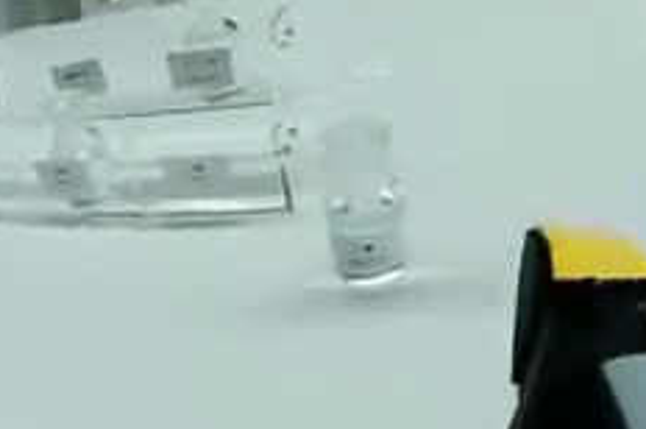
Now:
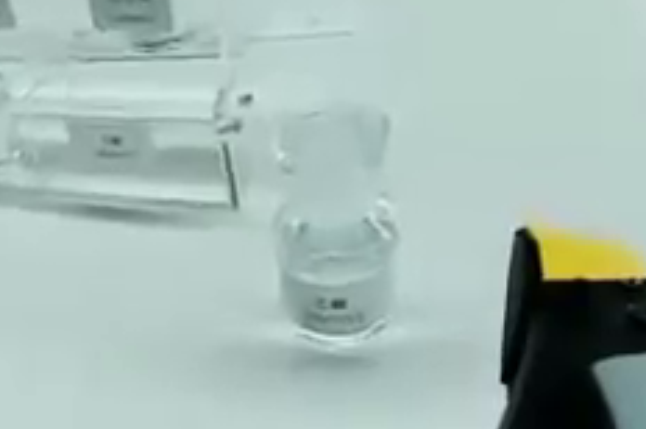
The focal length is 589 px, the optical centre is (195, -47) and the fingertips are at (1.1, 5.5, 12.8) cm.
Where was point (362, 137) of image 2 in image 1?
[370, 136]
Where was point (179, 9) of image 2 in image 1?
[238, 69]
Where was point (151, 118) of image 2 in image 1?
[225, 153]
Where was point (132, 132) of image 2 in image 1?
[211, 164]
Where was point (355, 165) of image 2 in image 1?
[368, 155]
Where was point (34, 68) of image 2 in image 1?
[126, 123]
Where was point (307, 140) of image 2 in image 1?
[332, 141]
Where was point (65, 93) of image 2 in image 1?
[154, 140]
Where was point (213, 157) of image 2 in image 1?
[273, 175]
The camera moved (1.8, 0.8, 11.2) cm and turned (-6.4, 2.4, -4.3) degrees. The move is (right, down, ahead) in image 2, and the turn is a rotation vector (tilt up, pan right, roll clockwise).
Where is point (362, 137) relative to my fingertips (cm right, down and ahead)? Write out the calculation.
Same point in image 1: (370, 136)
Lens distortion: too large to triangulate
Estimated depth ~ 17.3 cm
Right of the camera ~ 5.2 cm
Down from the camera ~ 5.8 cm
From the fingertips = (right, down, depth) - fingertips = (5.2, 5.8, 17.3) - (1.1, 5.5, 12.8) = (4.1, 0.3, 4.5) cm
Between the fingers? no
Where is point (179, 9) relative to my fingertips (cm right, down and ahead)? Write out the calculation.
Same point in image 1: (238, 69)
Lens distortion: small
Corrected for the turn = (238, 69) rotated by (6.4, -2.4, 4.3) degrees = (207, 4)
Shift in x = 207 - 179 = 28 px
Pixels from centre = 207 - 195 = 12 px
Depth = (focal length * move right - pixels from centre * move ahead) / shift = (589 * 1.8 - 12 * 11.2) / 28 = (1060.2 - 134.4) / 28 = 925.8 / 28 = 33.1 cm
Right of the camera = (x - centre x) * depth / focal length = (179 - 195) * 33.1 / 589 = -0.9 cm
Down from the camera = (y - centre y) * depth / focal length = (9 - (-47)) * 33.1 / 589 = 3.1 cm
From the fingertips = (right, down, depth) - fingertips = (-0.9, 3.1, 33.1) - (1.1, 5.5, 12.8) = (-2.0, -2.4, 20.3) cm
Between the fingers? no
